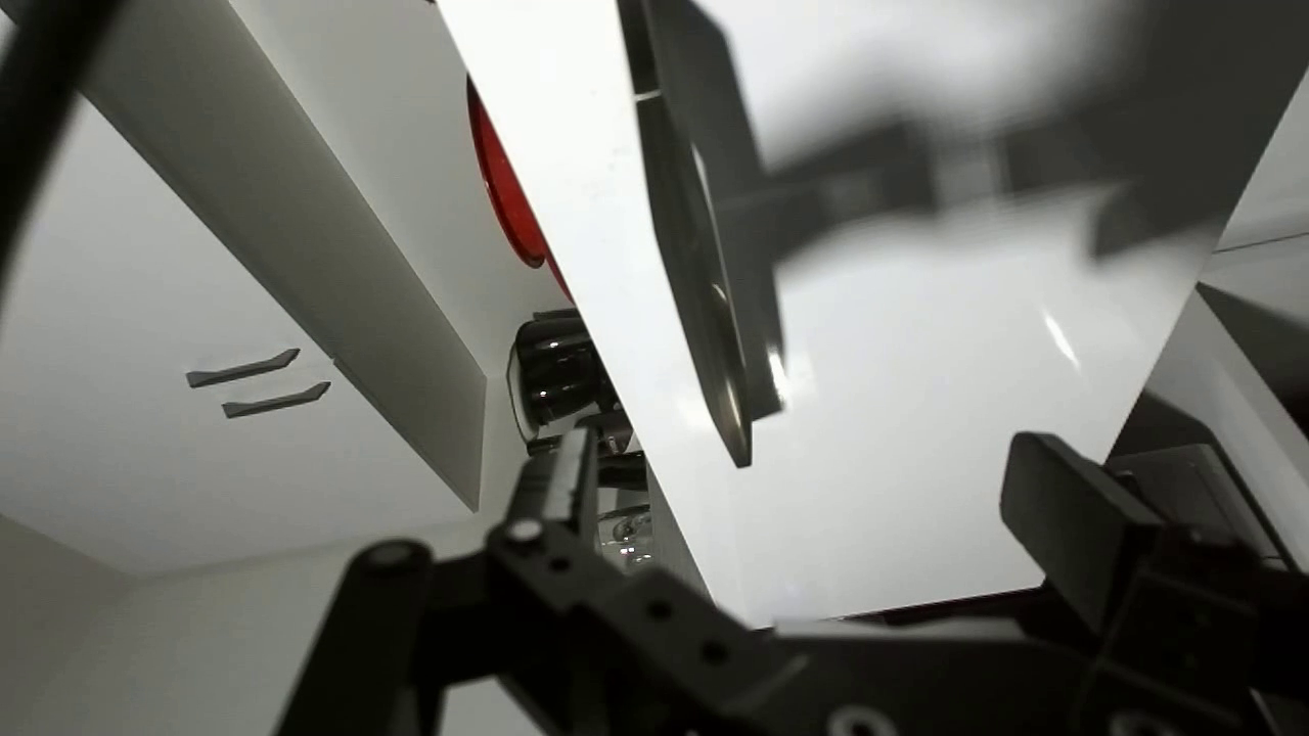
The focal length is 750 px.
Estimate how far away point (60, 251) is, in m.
0.852
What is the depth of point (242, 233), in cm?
89.3
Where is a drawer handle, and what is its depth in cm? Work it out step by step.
Pixel: (233, 407)
Edges: (224, 412), (326, 389)
Span in pixels = √((326 - 224)² + (412 - 389)²) = 105 px
Actual span ≈ 15.6 cm
Depth = focal length × actual span / span in pixels = 750 × 15.6 / 105 = 111.4 cm
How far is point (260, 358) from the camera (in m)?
1.023
